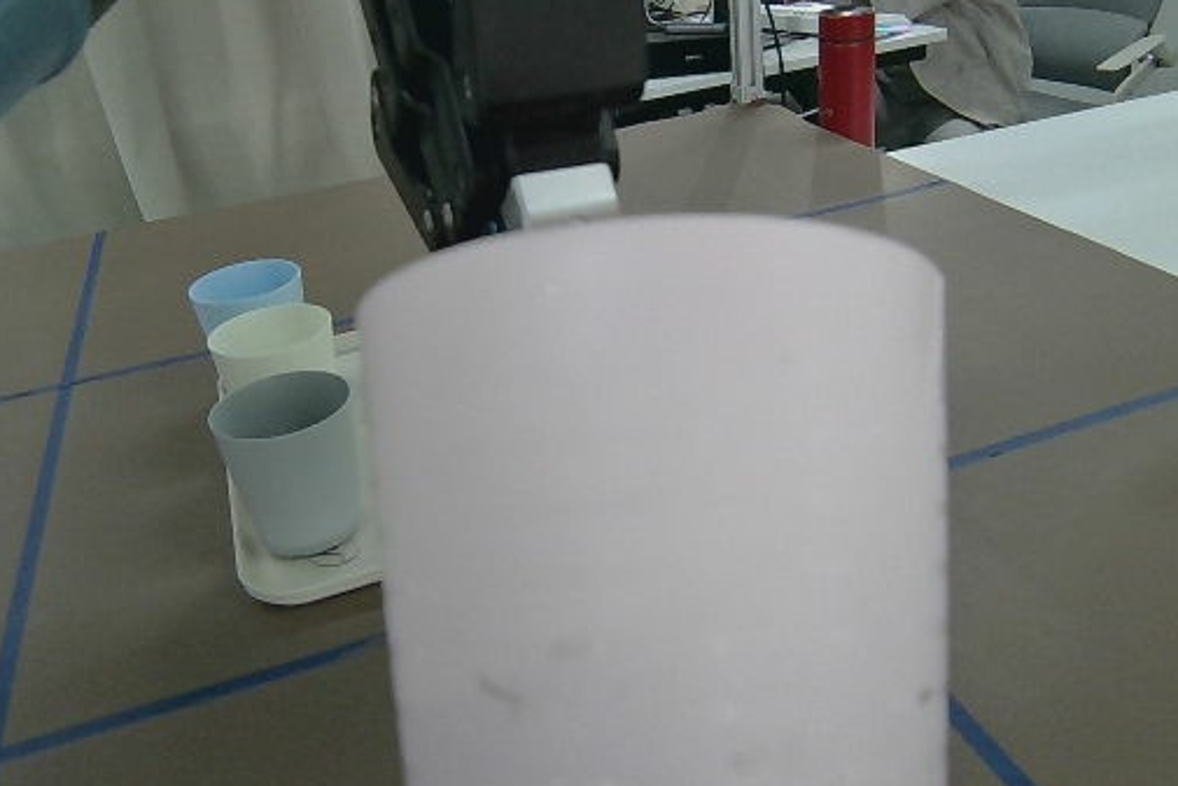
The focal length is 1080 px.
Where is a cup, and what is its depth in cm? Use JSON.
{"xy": [311, 437], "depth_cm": 55.1}
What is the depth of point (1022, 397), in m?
0.670
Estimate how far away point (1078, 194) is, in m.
1.248
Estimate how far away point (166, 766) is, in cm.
47.0
